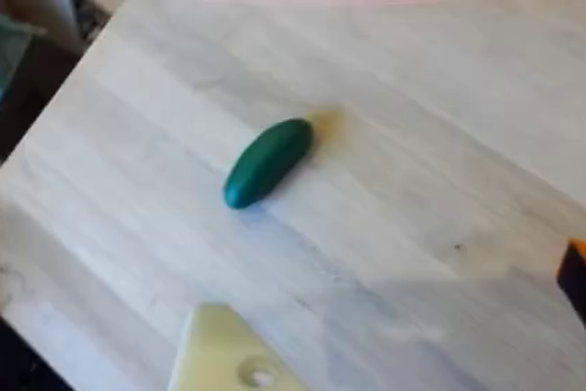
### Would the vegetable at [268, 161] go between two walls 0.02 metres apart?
No

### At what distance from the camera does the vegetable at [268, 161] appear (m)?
0.404 metres

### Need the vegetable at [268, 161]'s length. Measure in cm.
9.3 centimetres

